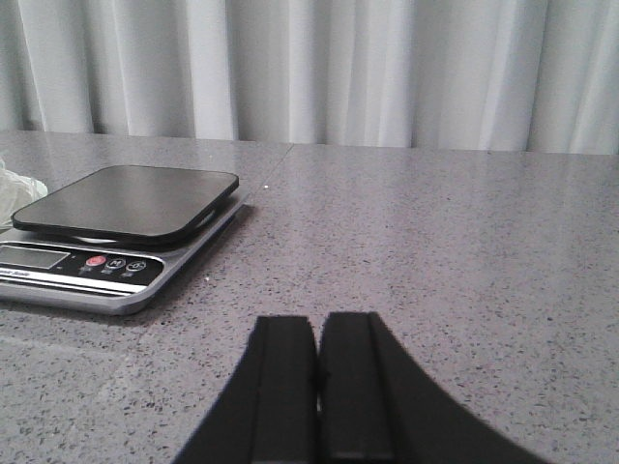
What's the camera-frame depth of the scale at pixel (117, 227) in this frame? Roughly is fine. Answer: 0.34m.
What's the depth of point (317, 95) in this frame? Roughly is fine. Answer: 0.71m.
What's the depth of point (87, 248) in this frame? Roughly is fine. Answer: 0.33m.
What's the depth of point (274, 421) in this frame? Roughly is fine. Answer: 0.07m.
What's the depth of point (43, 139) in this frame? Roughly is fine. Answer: 0.73m.
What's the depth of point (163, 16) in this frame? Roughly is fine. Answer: 0.71m.
